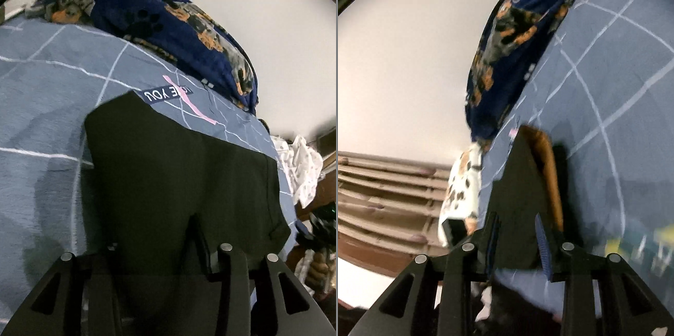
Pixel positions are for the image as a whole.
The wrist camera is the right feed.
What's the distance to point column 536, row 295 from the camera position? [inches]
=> 7.6 in from the camera.
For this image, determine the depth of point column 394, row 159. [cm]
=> It's about 112.0 cm away.
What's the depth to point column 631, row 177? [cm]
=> The depth is 10.7 cm.
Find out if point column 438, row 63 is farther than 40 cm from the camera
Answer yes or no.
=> yes
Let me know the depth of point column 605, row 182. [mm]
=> I'd say 135 mm.
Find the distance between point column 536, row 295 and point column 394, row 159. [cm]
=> Somewhere around 139.7 cm.
